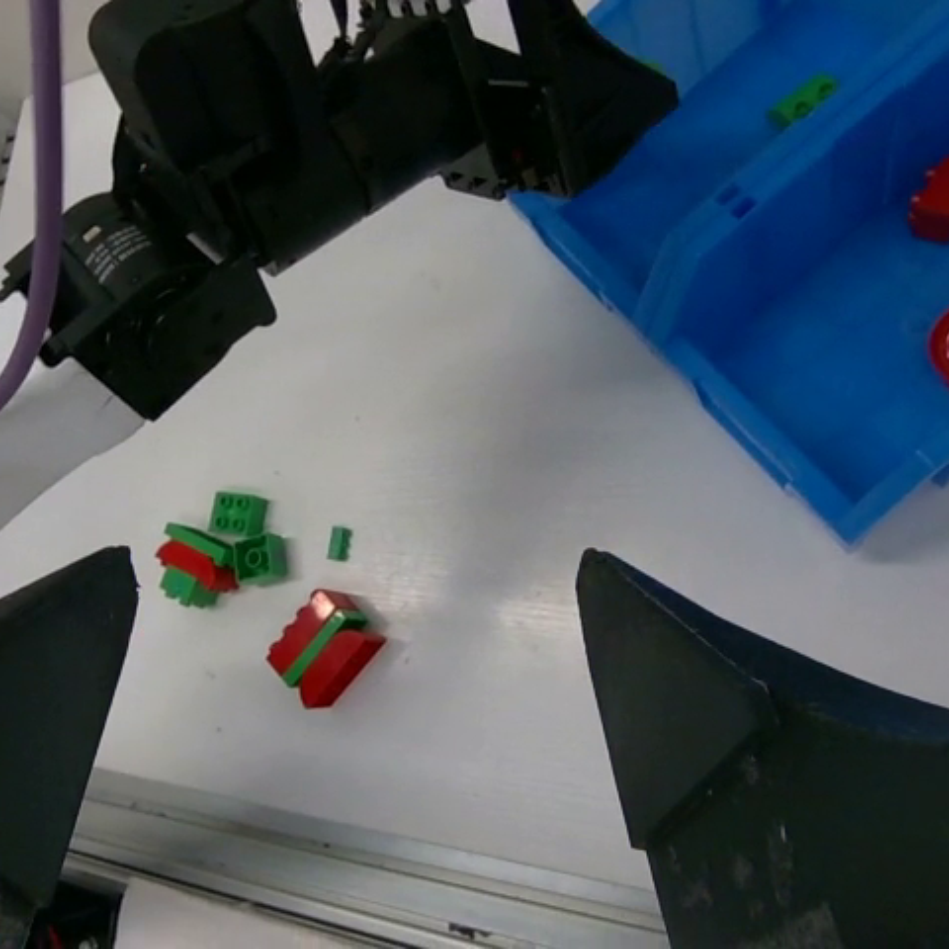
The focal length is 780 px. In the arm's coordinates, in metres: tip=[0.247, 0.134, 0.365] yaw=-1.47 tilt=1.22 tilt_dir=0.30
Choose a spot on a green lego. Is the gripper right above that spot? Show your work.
Green lego: at (236, 513)
Going straight down, the gripper lands at: (673, 659)
Offset right in the image ≈ -0.299 m
Offset up in the image ≈ 0.114 m
Image right, in the arm's axes = (cos(yaw), sin(yaw)) = (cos(-1.47), sin(-1.47)) = (0.101, -0.995)
Image up, in the arm's axes = (-sin(yaw), cos(yaw)) = (0.995, 0.101)
Move = offset right · image right + offset up · image up = -0.299 · (0.101, -0.995) + 0.114 · (0.995, 0.101) = (0.083, 0.309) m
New position = tip + move = (0.247, 0.134) + (0.083, 0.309) = (0.330, 0.443) m
Distance to move = √(0.083² + 0.309²) = 0.320 m
Lined up (within 0.02 m)? 0.320 ≥ 0.02, so no
